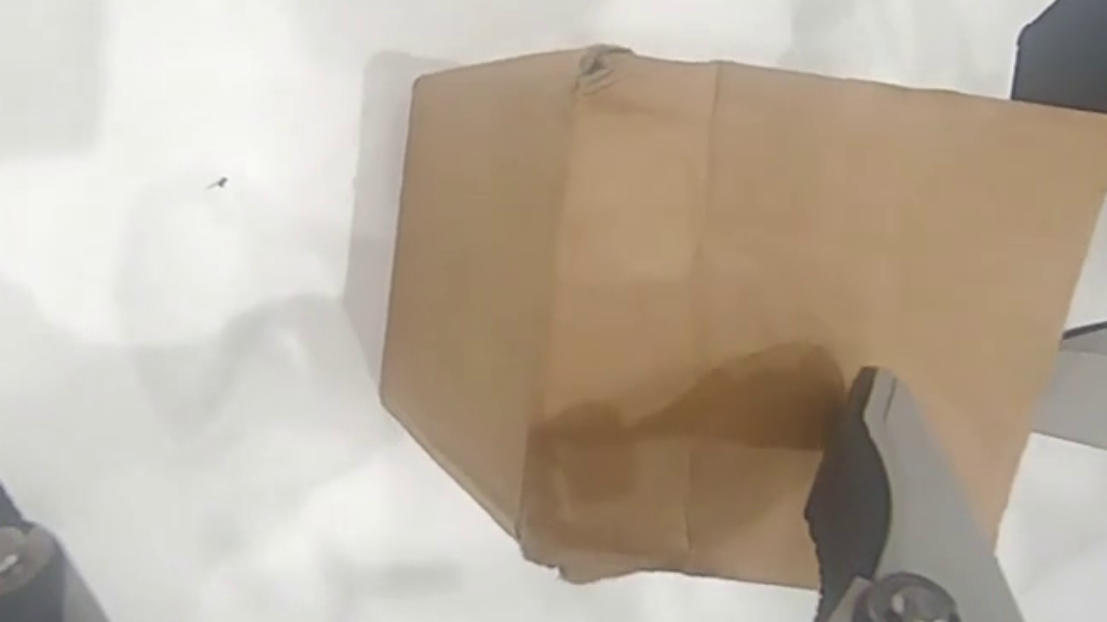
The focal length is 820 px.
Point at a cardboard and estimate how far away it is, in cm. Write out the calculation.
Pixel: (647, 267)
Edges: (713, 575), (778, 69)
Size in the image = √((778 − 713)² + (575 − 69)²) = 510 px
Real size ≈ 7.8 cm
Depth = focal length × real size ÷ size in the image = 820 × 7.8 ÷ 510 = 12.5 cm
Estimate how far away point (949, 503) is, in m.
0.10
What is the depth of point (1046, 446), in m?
0.31
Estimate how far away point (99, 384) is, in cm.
17.5
